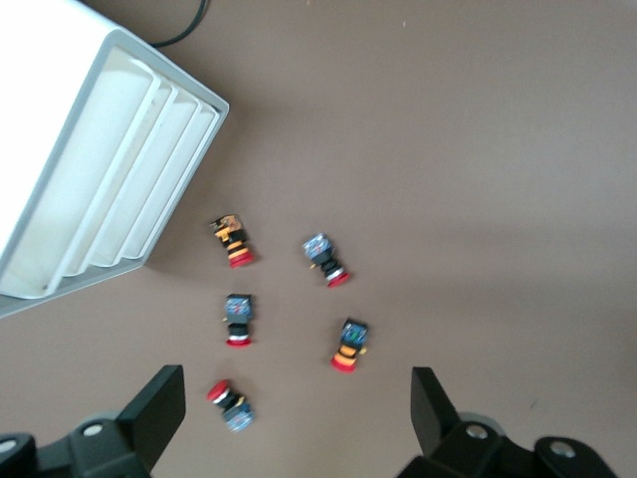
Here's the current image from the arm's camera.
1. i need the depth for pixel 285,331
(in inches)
23.8 in
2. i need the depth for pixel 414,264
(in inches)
22.8 in
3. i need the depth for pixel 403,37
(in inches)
21.1 in
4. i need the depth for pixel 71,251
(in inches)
15.8 in
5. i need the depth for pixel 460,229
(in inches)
22.3 in
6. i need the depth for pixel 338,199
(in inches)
22.5 in
